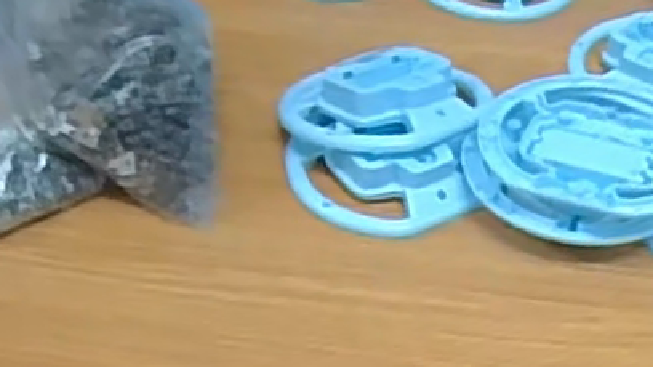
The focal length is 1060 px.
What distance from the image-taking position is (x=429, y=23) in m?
0.620

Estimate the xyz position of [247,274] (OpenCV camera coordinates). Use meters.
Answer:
(-0.034, 0.039, 0.460)

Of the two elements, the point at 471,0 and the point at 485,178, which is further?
the point at 471,0

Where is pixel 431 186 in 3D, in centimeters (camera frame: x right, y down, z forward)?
(4.9, 0.1, 48.9)

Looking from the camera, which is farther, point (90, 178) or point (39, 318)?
point (90, 178)

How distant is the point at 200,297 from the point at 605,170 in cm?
18.6

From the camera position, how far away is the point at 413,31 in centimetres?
61.5

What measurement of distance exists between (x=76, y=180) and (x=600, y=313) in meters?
0.244

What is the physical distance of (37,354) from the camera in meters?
0.428

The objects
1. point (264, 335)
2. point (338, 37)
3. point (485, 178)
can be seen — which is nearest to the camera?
point (264, 335)

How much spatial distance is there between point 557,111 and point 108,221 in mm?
216

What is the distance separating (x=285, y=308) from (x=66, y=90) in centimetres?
13.4

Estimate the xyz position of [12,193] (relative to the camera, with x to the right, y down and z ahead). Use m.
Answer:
(-0.137, 0.004, 0.478)

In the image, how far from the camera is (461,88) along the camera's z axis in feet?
1.742

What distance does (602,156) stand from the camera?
47.4 centimetres

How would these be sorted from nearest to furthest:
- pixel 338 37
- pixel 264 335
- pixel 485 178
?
pixel 264 335, pixel 485 178, pixel 338 37

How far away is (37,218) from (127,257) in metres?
0.049

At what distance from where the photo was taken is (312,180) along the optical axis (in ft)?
1.659

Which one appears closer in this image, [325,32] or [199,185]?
[199,185]

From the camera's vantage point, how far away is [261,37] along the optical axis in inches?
24.05

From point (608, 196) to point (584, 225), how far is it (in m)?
0.018

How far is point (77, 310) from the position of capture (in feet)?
1.456

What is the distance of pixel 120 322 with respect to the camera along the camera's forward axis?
1.435ft
